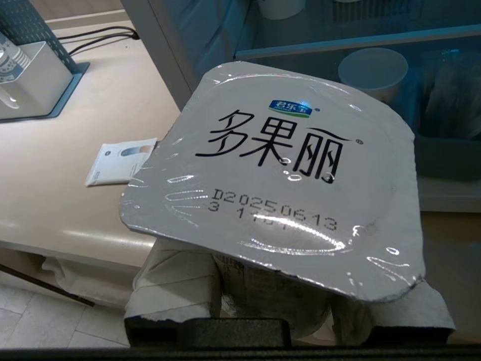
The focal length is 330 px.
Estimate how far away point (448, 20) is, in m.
0.39
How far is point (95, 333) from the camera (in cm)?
139.9
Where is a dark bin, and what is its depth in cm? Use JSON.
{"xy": [465, 146], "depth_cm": 31.4}
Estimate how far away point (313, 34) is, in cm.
37.9
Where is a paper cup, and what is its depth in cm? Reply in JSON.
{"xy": [372, 70], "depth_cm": 37.6}
